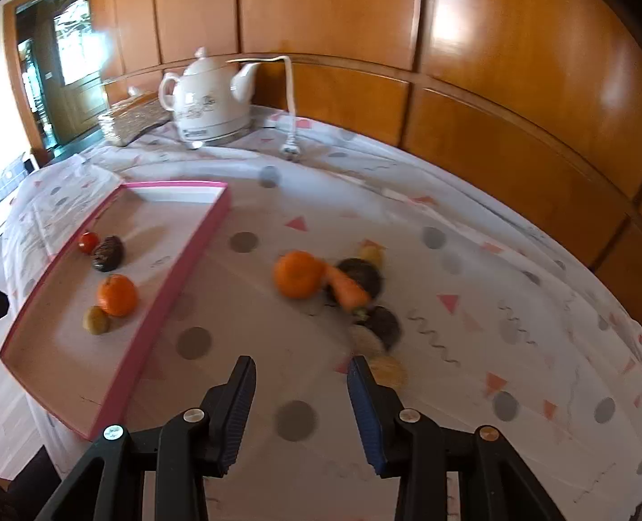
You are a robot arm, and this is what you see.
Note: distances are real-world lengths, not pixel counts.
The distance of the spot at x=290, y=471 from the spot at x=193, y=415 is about 5 in.
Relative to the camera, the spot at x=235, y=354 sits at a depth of 8 in.
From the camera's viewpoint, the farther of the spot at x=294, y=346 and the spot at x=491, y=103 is the spot at x=491, y=103.
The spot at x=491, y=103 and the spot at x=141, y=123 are 29 in apart.
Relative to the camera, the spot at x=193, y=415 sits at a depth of 3 in.
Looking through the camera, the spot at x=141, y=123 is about 21 in away.
